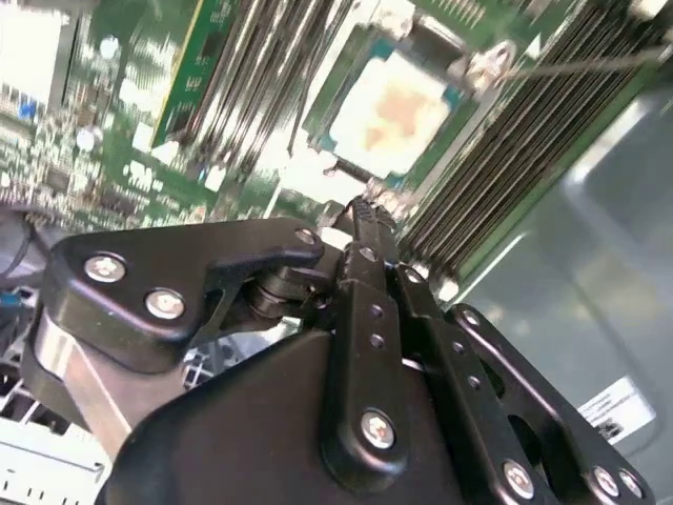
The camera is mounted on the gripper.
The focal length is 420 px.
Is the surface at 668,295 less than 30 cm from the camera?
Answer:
Yep
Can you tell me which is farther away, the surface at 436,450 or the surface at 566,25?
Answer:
The surface at 566,25
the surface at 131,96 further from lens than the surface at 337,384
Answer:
Yep
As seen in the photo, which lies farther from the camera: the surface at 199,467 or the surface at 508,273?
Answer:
The surface at 508,273
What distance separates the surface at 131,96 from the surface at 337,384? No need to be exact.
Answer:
18 cm
